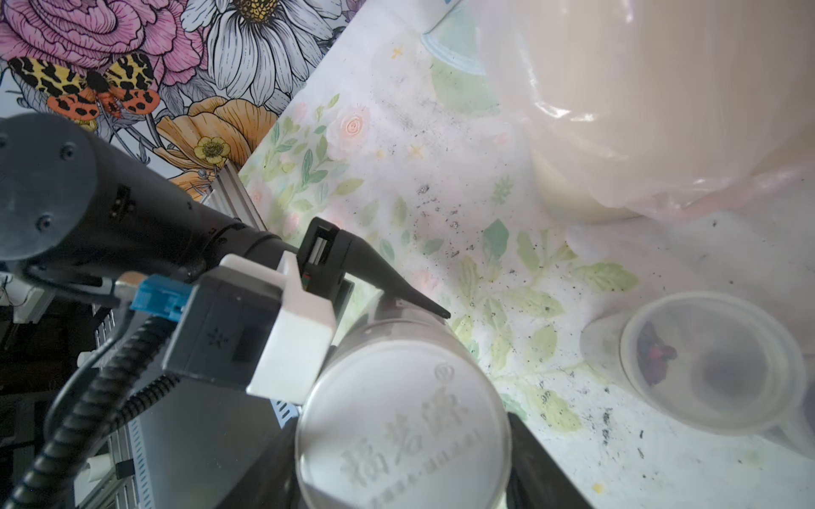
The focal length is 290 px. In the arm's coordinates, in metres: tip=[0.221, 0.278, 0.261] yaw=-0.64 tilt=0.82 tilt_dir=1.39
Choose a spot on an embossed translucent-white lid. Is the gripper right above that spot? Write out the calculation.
Embossed translucent-white lid: at (404, 422)
Going straight down, the gripper lands at: (401, 428)
Gap right in the image ≈ 0.006 m
Gap up in the image ≈ 0.005 m
Image right, in the arm's axes = (cos(yaw), sin(yaw)) = (cos(-0.64), sin(-0.64)) = (0.802, -0.597)
Image up, in the arm's axes = (-sin(yaw), cos(yaw)) = (0.597, 0.802)
Move = gap right · image right + gap up · image up = 0.006 · (0.802, -0.597) + 0.005 · (0.597, 0.802) = (0.008, 0.000) m
Goal = tip + move = (0.221, 0.278) + (0.008, 0.000) = (0.229, 0.278) m
Distance to move = √(0.008² + 0.000²) = 0.008 m
Lined up (within 0.02 m)? 0.008 < 0.02, so yes
